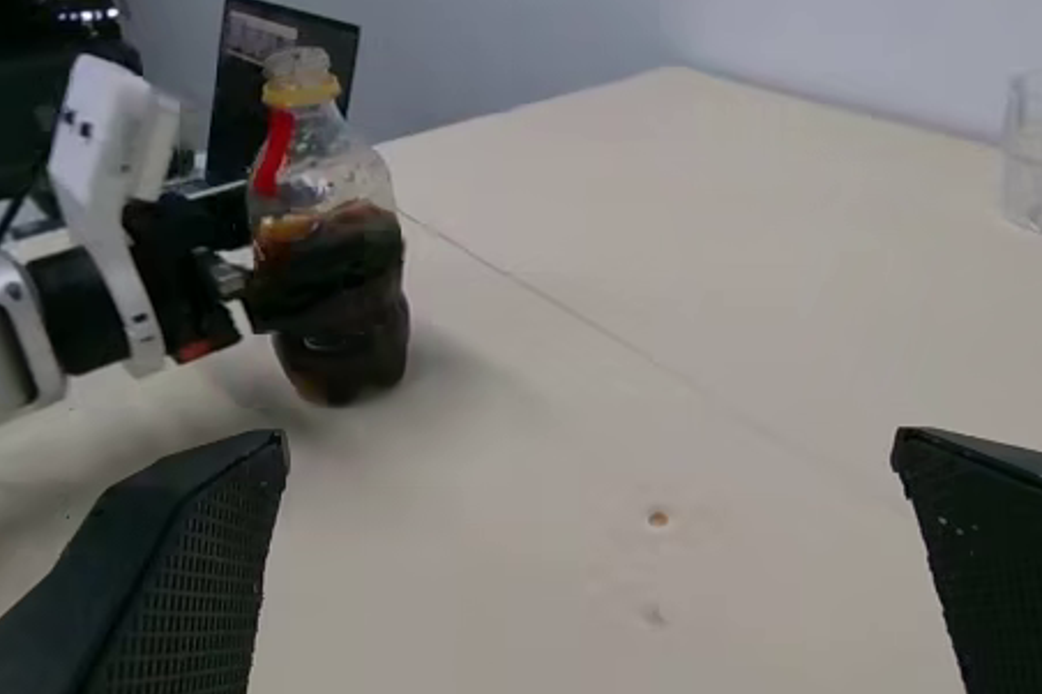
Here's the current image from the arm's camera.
how wide would u say the bottle near (323, 284) is
Answer in centimeters. Round it.
=> 6 centimeters
Quick question, how long is the bottle near (323, 284) in centimeters? Round it.
=> 15 centimeters
distance from camera to the red strip near (277, 118) in centimeters? Round it.
=> 36 centimeters
